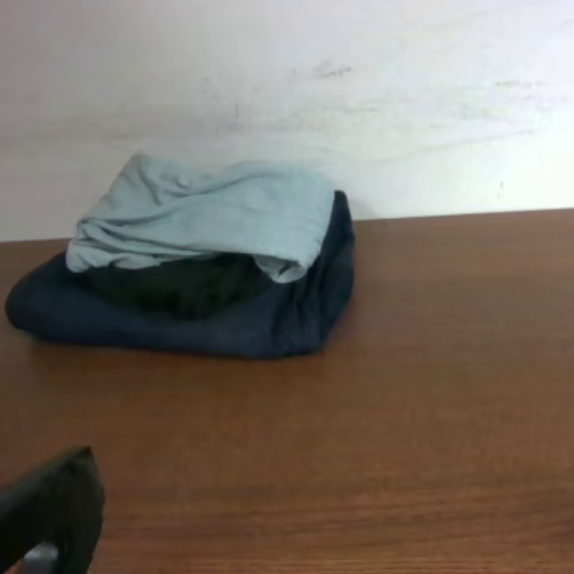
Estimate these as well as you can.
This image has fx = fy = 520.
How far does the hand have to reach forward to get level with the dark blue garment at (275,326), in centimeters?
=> 27.3 centimeters.
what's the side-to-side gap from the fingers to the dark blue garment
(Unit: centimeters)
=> About 6.1 centimeters left.
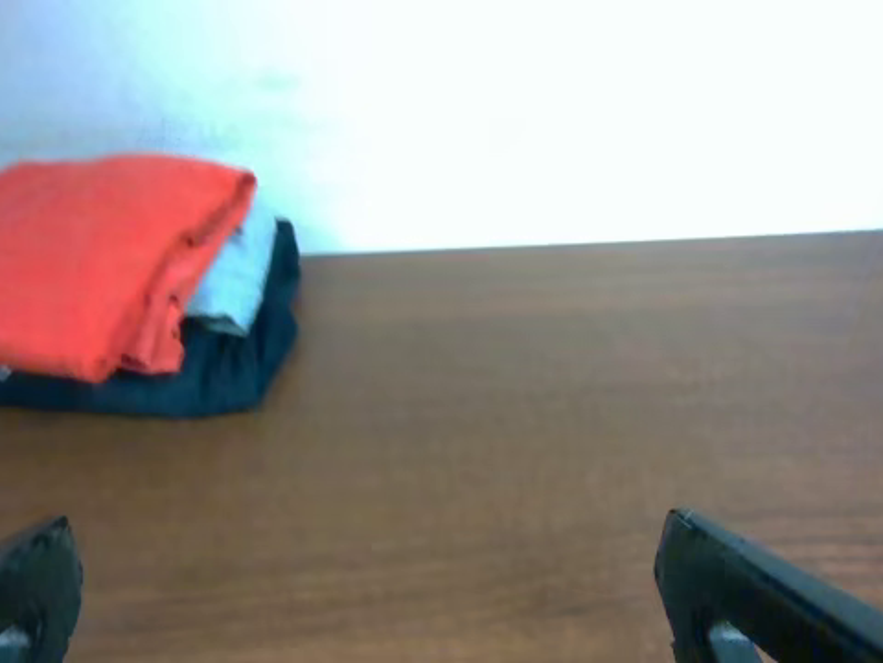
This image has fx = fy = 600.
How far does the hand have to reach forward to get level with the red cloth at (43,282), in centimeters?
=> 27.7 centimeters.
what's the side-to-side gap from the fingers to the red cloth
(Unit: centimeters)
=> About 20.7 centimeters left.
